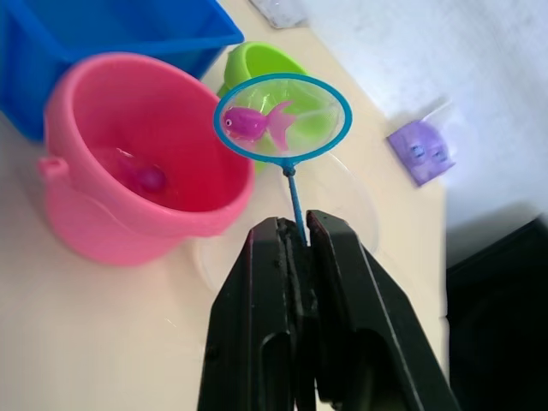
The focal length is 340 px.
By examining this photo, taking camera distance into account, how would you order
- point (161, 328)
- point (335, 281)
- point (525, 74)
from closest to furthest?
point (335, 281)
point (161, 328)
point (525, 74)

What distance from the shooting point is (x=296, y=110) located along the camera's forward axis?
7.39 inches

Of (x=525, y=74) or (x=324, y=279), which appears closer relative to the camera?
(x=324, y=279)

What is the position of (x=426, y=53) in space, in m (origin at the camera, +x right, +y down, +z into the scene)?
(0.324, -0.318, 0.705)

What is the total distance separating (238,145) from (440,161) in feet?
2.178

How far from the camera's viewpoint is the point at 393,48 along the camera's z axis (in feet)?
2.373

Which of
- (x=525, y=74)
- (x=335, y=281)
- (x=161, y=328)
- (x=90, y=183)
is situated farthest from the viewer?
(x=525, y=74)

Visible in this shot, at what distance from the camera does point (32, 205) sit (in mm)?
209

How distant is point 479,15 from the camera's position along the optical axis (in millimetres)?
644

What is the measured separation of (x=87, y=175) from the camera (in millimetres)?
152

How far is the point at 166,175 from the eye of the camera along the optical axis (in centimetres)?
25.8

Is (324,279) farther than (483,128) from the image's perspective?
No

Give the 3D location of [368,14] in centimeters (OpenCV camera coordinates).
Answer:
(20.1, -40.2, 71.0)

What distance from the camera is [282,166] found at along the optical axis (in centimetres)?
17.6

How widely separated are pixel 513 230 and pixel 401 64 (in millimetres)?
494

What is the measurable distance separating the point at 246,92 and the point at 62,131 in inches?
3.81

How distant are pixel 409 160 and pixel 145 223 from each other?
2.192 ft

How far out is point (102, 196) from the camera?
15.6cm

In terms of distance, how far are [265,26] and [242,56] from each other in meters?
0.343

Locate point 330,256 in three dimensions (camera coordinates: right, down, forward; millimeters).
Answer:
(11, 11, 68)

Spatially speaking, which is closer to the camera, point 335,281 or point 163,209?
point 335,281

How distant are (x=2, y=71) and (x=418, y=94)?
0.752 metres

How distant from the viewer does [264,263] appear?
0.224ft
